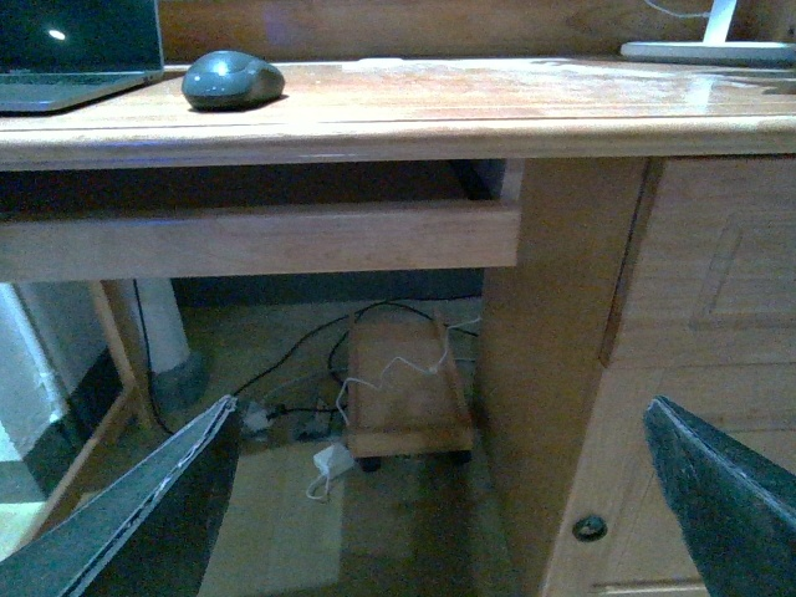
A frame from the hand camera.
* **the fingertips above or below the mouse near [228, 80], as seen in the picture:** below
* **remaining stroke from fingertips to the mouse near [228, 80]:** 31.3 cm
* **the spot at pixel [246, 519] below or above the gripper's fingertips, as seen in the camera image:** below
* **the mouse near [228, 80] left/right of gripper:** left
